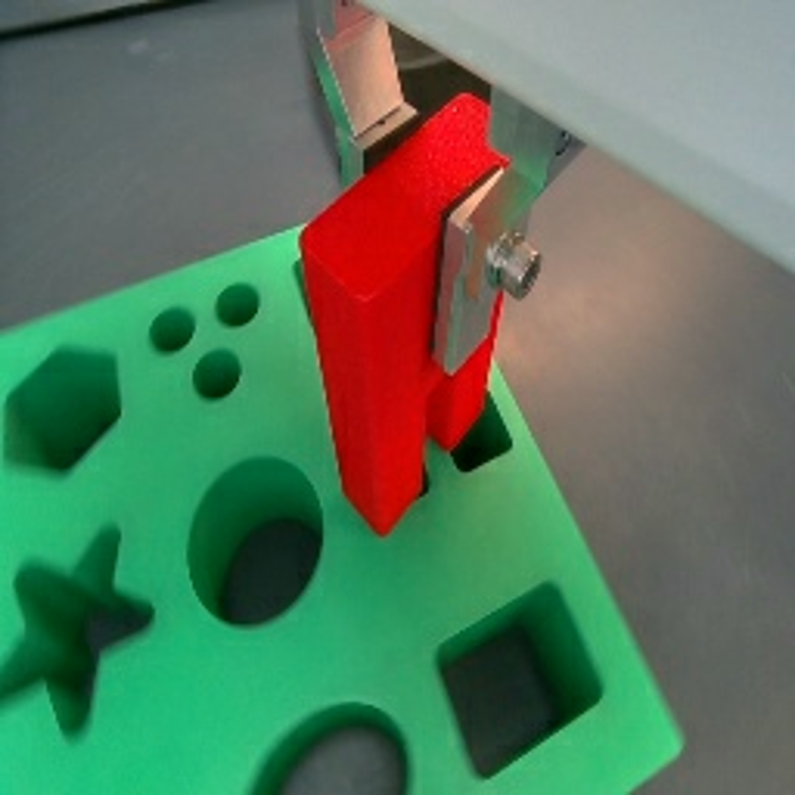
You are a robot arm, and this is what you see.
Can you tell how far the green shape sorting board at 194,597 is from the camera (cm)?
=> 17.8cm
